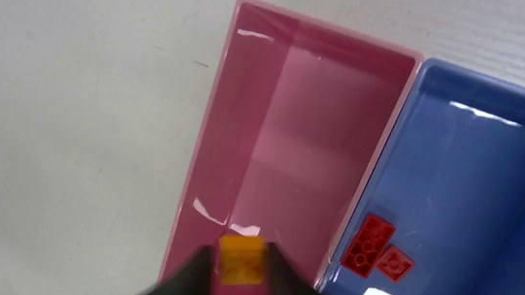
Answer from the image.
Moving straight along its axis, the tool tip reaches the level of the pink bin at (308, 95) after 4.0 inches.
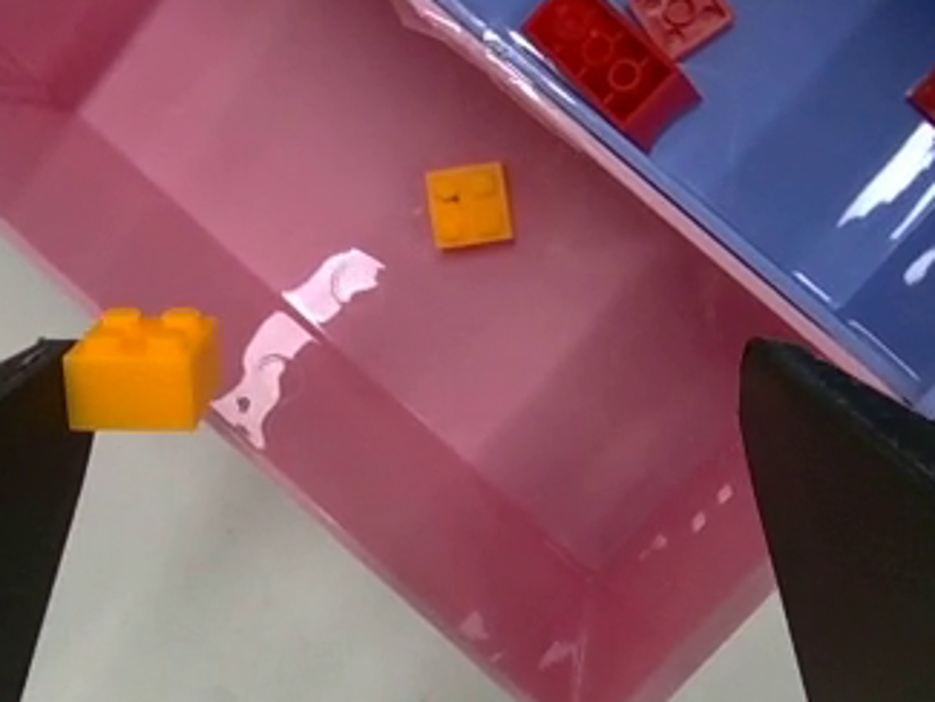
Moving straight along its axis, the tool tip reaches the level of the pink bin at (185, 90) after 4.0 inches.
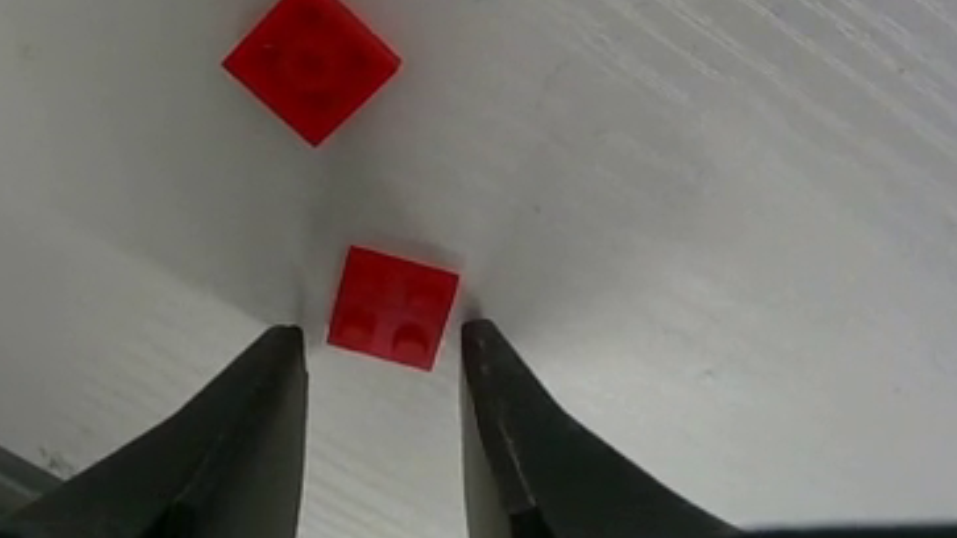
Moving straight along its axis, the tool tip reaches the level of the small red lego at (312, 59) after 0.6 inches.
